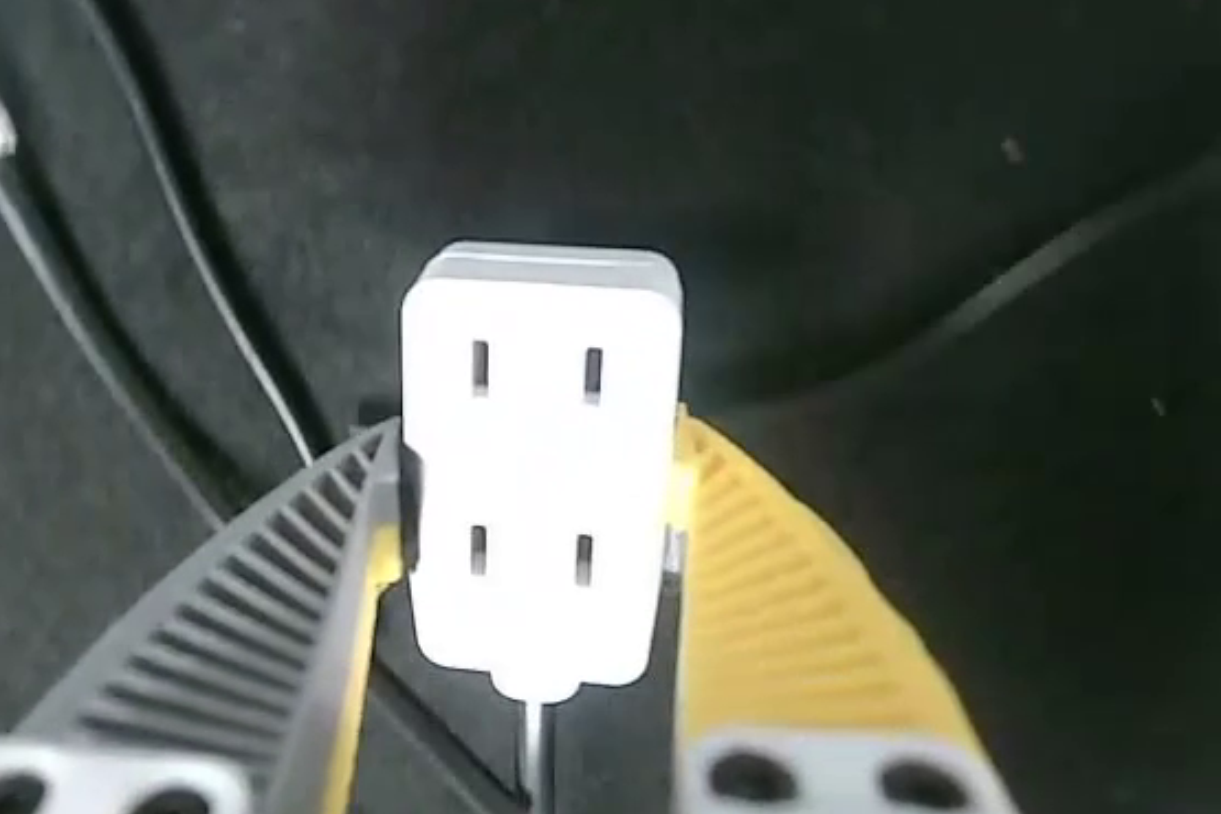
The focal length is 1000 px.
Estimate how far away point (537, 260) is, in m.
0.11
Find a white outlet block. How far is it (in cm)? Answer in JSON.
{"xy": [544, 353], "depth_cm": 10.8}
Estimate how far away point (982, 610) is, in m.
0.16
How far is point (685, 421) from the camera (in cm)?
12.3
